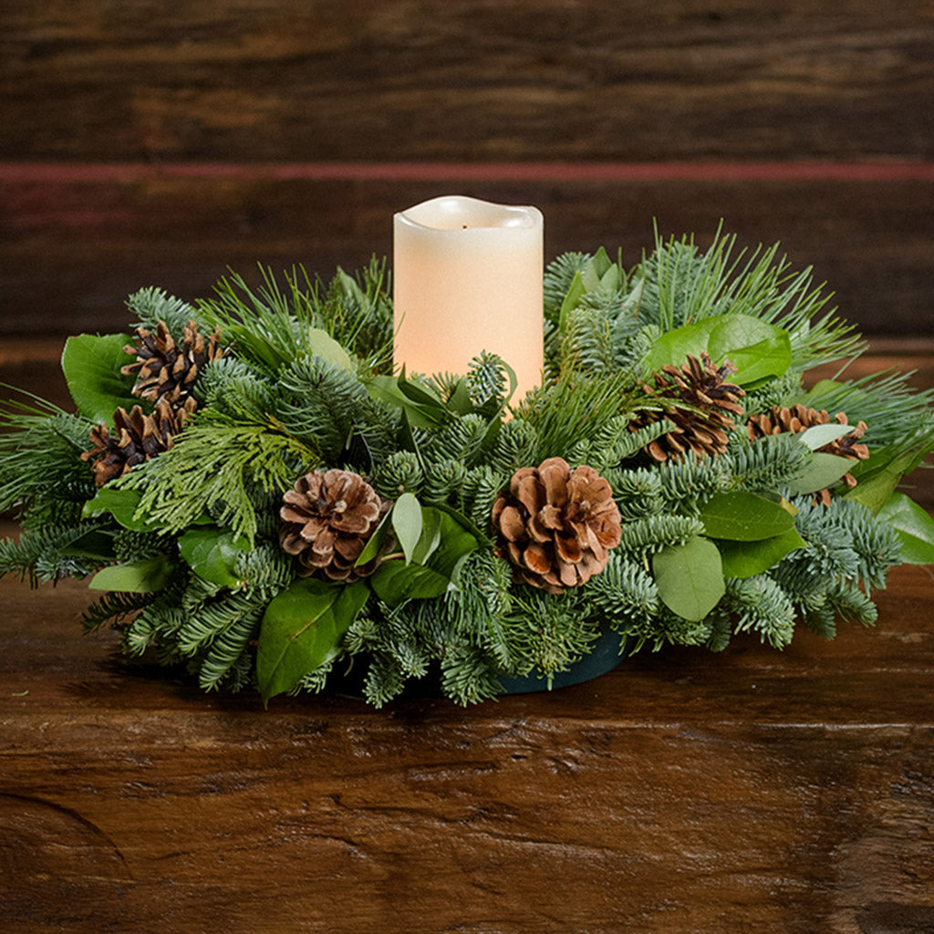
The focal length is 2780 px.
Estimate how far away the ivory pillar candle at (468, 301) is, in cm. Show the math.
Edge pixels: (512, 206), (512, 404)
True size: about 9.4 cm
Size in the image = 404 - 206 = 198 px
Distance = focal length * true size / size in the image = 2780 * 9.4 / 198 = 132.0 cm
